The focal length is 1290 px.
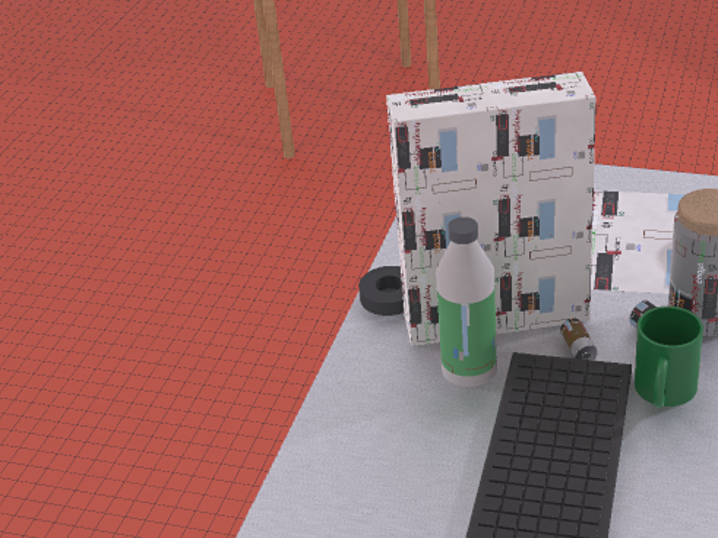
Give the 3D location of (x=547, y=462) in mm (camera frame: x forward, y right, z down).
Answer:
(1265, 186, 191)

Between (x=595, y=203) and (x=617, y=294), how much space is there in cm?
18.9

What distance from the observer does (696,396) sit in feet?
4.411

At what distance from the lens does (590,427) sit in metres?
1.299

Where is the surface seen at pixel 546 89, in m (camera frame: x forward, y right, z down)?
(1.305, 0.190, -0.182)

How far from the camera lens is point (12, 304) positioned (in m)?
2.859

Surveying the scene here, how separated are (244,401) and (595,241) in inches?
44.44

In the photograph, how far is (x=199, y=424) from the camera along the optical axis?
2500 mm

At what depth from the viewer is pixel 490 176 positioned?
4.355 ft

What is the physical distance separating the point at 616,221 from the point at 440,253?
1.093 ft

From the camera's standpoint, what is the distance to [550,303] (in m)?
1.436

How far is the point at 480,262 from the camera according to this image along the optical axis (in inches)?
51.56

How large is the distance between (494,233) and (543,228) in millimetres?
53

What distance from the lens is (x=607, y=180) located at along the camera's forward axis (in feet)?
5.532

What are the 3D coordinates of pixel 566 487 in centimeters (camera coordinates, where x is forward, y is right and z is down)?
(124.1, 20.1, 21.1)

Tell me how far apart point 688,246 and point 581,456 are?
10.29 inches

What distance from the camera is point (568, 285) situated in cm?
142.4
